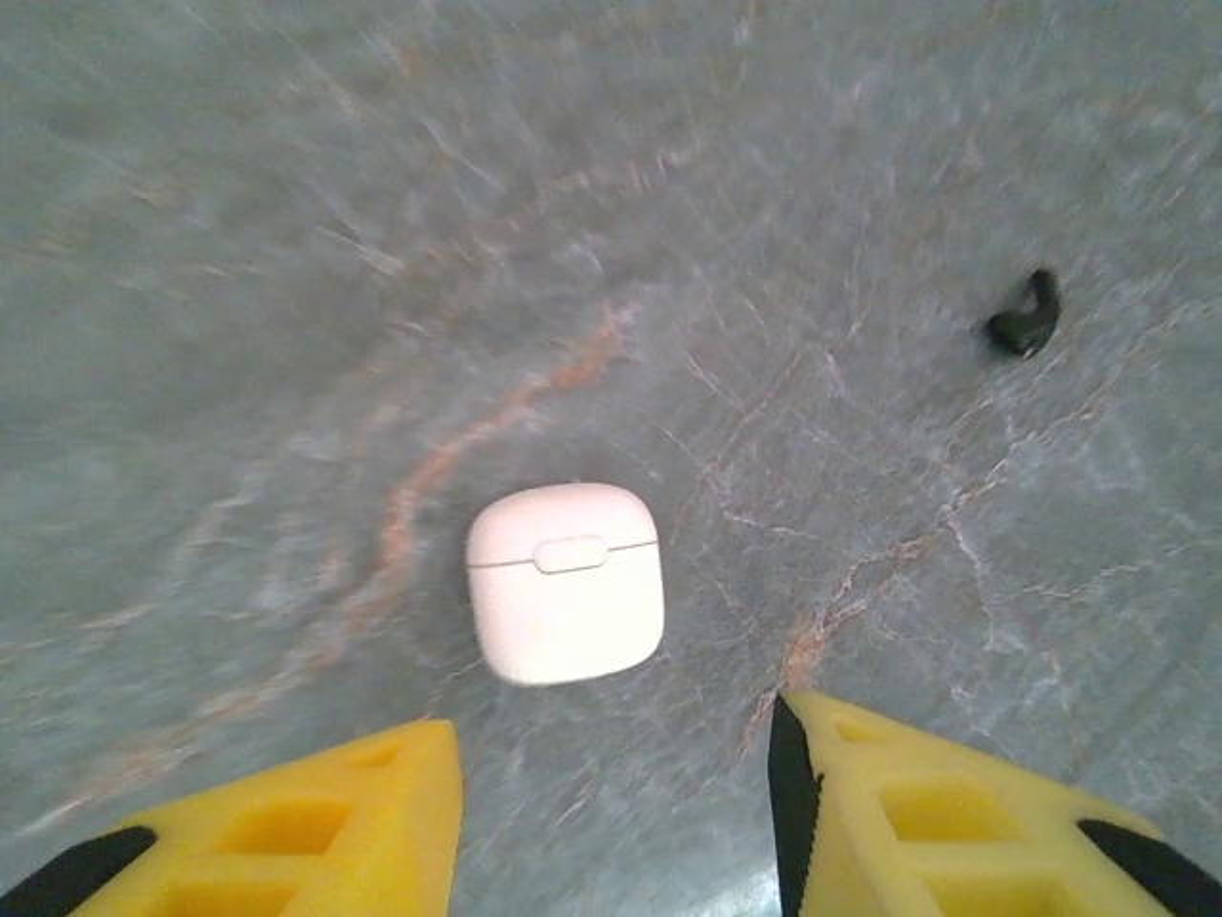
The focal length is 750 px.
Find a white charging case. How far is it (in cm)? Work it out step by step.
Pixel: (568, 583)
Opposite edges: (554, 485), (578, 678)
Apparent size = √((578 - 554)² + (678 - 485)²) = 194 px
Actual size ≈ 4.6 cm
Distance = focal length · actual size / apparent size = 750 · 4.6 / 194 = 17.8 cm
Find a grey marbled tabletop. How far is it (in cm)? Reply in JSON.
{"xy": [231, 232], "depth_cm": 17.7}
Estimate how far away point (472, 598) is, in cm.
16.9
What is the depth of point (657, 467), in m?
0.199
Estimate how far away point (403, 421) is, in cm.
18.4
